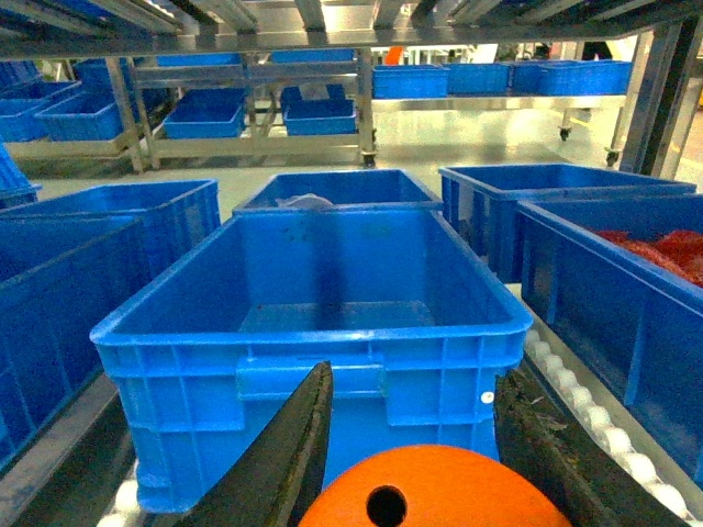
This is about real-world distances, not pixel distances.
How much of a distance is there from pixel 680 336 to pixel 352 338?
0.298 metres

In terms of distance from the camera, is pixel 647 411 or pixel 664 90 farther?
pixel 664 90

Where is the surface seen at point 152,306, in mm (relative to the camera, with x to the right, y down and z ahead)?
(-182, 30, 390)

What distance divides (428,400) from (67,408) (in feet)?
1.418

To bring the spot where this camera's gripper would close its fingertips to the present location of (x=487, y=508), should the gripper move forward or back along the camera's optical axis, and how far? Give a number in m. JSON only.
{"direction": "back", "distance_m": 0.036}

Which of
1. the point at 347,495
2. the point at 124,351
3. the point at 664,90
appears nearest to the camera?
the point at 347,495

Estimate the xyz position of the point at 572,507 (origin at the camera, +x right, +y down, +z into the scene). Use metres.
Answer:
(0.031, 0.034, 0.064)

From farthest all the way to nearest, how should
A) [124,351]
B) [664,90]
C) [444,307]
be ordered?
1. [664,90]
2. [444,307]
3. [124,351]

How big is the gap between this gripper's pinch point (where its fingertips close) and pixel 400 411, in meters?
0.244

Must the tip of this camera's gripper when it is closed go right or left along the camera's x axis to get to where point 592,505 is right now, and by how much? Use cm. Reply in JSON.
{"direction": "right", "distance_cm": 2.4}

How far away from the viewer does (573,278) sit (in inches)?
22.55

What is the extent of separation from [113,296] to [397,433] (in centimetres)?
48.9

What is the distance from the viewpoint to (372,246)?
28.38 inches

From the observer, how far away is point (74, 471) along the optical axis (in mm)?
416

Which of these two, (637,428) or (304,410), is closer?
(304,410)

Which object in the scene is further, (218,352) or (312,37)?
(312,37)

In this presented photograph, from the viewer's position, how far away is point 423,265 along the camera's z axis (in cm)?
72.5

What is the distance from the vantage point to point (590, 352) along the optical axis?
0.551m

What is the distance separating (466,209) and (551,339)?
365 millimetres

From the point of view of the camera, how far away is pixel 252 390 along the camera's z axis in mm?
303

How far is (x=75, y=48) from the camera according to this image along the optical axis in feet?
3.136

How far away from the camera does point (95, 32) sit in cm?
90.3

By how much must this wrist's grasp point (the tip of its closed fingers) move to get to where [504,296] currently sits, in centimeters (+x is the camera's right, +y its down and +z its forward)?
(11.2, -0.3, 26.2)

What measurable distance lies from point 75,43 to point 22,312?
0.785 metres

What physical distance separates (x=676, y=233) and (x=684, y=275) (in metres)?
0.119

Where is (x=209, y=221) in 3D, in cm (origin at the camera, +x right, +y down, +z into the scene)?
(-35.7, -12.5, 106.2)

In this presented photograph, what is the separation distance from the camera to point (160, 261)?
79.3 centimetres
